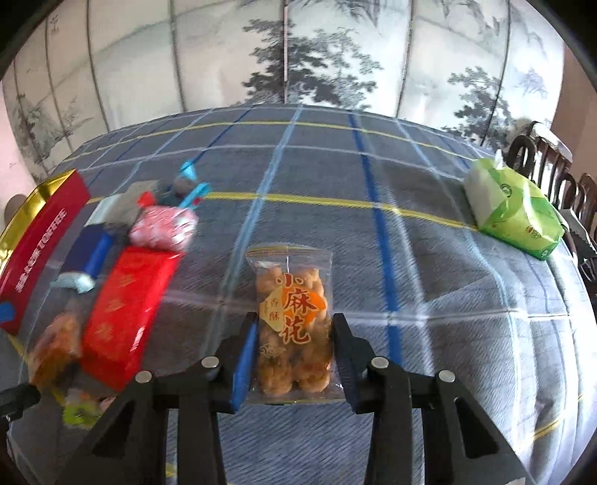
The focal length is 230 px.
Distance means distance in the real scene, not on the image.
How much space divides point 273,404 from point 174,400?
4.9 centimetres

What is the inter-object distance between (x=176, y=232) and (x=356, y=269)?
0.129m

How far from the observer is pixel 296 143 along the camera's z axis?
0.918 feet

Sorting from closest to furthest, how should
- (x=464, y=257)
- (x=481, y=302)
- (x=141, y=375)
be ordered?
(x=141, y=375), (x=481, y=302), (x=464, y=257)

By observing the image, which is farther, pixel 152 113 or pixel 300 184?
pixel 152 113

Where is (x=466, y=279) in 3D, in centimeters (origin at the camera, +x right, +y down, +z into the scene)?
(13.6, 1.7, 14.3)

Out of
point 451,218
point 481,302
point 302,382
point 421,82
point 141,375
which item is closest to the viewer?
point 141,375

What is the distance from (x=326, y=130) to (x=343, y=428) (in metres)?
0.365

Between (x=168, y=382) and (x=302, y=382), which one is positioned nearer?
(x=168, y=382)

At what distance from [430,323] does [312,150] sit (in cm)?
23.8

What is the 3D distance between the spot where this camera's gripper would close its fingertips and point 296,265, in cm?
3.2

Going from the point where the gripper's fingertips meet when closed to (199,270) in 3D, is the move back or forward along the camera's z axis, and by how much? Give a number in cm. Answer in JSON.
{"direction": "forward", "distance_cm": 2.2}

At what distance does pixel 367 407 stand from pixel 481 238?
21.5cm

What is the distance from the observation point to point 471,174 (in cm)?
20.4

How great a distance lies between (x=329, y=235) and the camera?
172mm

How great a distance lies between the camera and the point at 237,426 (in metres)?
0.091

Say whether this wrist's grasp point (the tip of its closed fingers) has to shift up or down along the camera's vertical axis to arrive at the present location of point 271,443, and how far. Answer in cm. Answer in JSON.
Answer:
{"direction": "down", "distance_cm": 5.5}

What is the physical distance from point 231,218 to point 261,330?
107mm

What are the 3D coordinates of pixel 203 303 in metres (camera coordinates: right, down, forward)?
(-0.057, 0.028, 0.135)

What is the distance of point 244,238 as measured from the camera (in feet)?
0.557

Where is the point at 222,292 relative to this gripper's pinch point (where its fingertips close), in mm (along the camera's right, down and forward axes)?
(-47, -15, 12)

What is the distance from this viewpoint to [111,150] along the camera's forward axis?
0.341 meters

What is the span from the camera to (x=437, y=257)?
0.159 metres

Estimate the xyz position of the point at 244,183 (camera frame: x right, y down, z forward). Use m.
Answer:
(-0.049, -0.075, 0.217)

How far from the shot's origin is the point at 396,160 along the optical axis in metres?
0.264

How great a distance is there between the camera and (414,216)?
191 millimetres

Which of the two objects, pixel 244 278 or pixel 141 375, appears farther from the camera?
pixel 244 278
